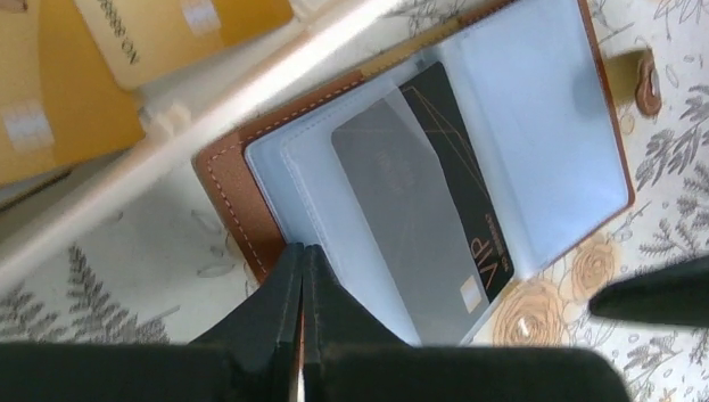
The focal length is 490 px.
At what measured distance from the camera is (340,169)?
148 mm

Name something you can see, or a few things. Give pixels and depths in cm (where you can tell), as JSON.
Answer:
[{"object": "card holder", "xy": [225, 182], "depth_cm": 13.8}, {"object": "tray", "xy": [305, 48]}]

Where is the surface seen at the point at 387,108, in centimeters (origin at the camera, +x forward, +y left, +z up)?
(15.2, -1.0, 2.9)

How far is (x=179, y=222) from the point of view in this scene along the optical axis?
5.36 inches

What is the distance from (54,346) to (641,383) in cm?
27.9

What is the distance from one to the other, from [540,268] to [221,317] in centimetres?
11.9

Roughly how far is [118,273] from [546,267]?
15.2cm

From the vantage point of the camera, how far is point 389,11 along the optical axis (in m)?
0.158

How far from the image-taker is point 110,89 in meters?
0.113

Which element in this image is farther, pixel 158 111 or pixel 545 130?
pixel 545 130

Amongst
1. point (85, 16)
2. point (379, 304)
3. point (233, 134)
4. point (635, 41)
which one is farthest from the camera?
point (635, 41)

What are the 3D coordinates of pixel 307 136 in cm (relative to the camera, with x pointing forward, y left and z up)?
(14.2, 1.4, 1.9)

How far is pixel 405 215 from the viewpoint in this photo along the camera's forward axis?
16.0 centimetres

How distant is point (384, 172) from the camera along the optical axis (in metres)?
0.154

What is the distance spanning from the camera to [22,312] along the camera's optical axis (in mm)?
120

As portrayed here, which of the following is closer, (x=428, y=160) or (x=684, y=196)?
(x=428, y=160)

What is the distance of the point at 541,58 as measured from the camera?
177mm

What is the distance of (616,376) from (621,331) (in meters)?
0.232
